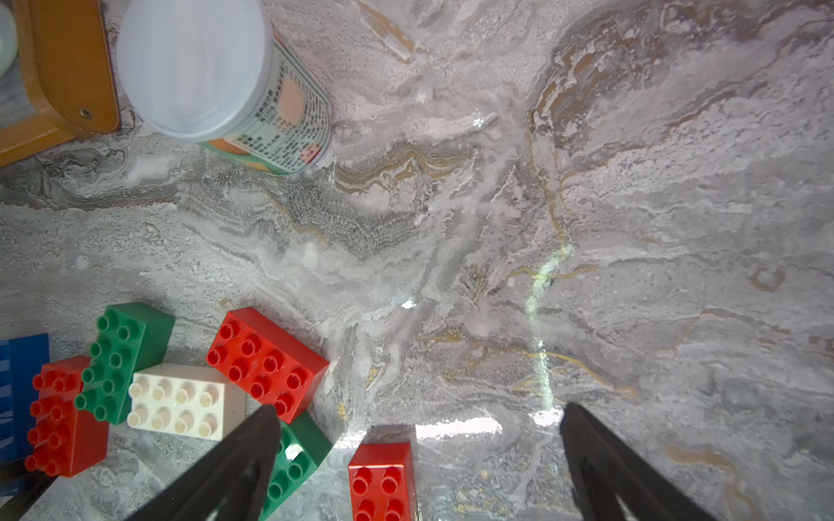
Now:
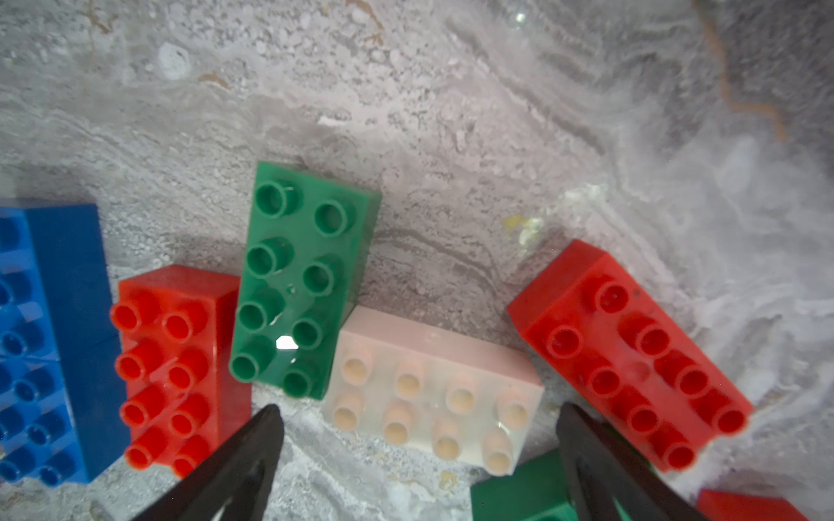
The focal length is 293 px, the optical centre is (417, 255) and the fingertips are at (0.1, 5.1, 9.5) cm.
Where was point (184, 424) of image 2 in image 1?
[55, 440]
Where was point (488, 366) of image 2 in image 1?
[195, 377]
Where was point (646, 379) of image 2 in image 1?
[259, 368]
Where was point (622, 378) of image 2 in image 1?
[242, 369]
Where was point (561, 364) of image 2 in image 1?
[217, 369]
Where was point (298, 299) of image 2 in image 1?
[110, 364]
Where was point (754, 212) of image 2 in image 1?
[325, 274]
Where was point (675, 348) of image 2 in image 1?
[275, 348]
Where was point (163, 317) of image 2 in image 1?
[54, 382]
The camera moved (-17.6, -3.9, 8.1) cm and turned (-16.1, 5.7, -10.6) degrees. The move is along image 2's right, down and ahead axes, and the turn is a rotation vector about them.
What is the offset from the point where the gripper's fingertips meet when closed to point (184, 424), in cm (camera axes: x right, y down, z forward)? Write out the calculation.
In image 1: (55, 440)
Lens distortion: small
Without the rotation = (55, 440) rotated by (16.1, -5.7, 10.6) degrees = (-6, 287)
Shift in x = -6 - 184 = -190 px
Pixels from centre = -6 - 417 = -423 px
Depth = (focal length * move right - pixels from centre * move ahead) / shift = (293 * (-17.6) - (-423) * 8.1) / (-190) = (-5156.8 - (-3426.3)) / (-190) = -1730.5 / (-190) = 9.1 cm
Right of the camera ~ -7.3 cm
Down from the camera ~ 4.9 cm
Offset = (right, down, depth) - fingertips = (-7.3, 4.9, 9.1) - (0.1, 5.1, 9.5) = (-7.4, -0.2, -0.4) cm
Is that point where the fingertips would close? no
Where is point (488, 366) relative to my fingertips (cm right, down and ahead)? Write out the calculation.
In image 1: (195, 377)
Lens distortion: small
Without the rotation = (195, 377) rotated by (16.1, -5.7, 10.6) degrees = (148, 250)
Shift in x = 148 - 488 = -340 px
Pixels from centre = 148 - 417 = -269 px
Depth = (focal length * move right - pixels from centre * move ahead) / shift = (293 * (-17.6) - (-269) * 8.1) / (-340) = (-5156.8 - (-2178.9)) / (-340) = -2977.9 / (-340) = 8.8 cm
Right of the camera ~ 2.1 cm
Down from the camera ~ 3.1 cm
Offset = (right, down, depth) - fingertips = (2.1, 3.1, 8.8) - (0.1, 5.1, 9.5) = (2.0, -2.0, -0.7) cm
Is that point where the fingertips would close? no
